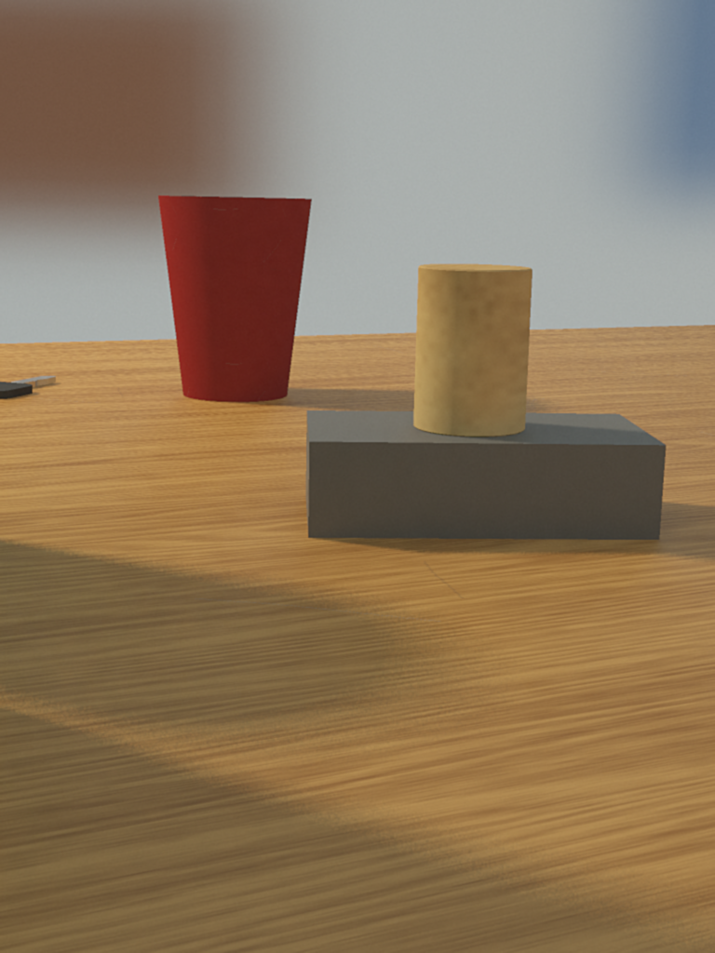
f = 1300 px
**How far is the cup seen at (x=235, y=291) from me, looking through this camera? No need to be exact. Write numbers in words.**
Fifty-four centimetres

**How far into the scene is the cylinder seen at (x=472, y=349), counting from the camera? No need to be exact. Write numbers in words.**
Thirty-four centimetres

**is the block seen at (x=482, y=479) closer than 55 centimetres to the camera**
Yes

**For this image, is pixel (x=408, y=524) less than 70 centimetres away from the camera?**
Yes

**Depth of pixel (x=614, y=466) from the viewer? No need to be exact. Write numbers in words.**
Thirty-four centimetres

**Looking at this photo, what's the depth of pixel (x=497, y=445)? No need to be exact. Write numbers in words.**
Thirty-three centimetres

